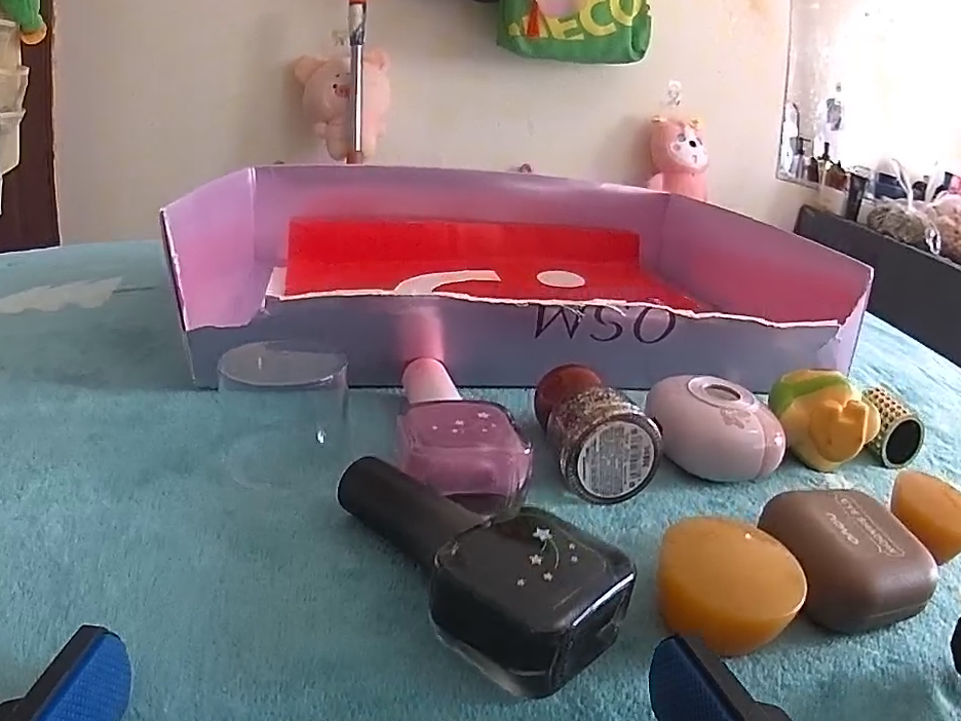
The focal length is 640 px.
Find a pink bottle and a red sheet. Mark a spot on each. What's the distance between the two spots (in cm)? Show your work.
Pink bottle: pixel (456, 445), depth ≈ 16.6 cm
Red sheet: pixel (553, 264), depth ≈ 41.7 cm
Difference across the image ≈ 16.3 cm
Depth difference = 41.7 − 16.6 = 25.1 cm
Distance = √(difference across the image² + depth difference²) = √(16.3² + 25.1²) = 29.9 cm
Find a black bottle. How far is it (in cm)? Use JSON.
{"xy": [531, 598], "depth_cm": 11.3}
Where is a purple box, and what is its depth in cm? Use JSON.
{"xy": [787, 297], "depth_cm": 29.8}
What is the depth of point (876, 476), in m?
0.194
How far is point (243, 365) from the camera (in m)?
0.176
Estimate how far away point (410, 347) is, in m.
0.224
